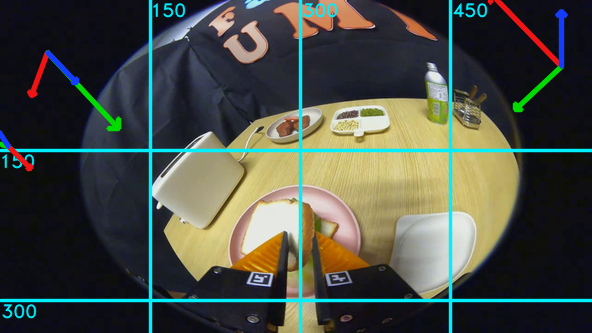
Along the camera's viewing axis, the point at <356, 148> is 31.9 cm out.
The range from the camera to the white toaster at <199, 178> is 27.3 cm.
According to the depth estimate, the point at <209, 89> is 79.7 cm from the camera.
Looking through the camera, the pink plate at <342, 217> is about 19.9 cm away.
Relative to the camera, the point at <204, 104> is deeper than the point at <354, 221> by 64.5 cm.
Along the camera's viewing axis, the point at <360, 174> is 26.4 cm out.
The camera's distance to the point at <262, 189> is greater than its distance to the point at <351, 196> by 9.8 cm.
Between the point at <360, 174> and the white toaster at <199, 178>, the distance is 32.7 cm.
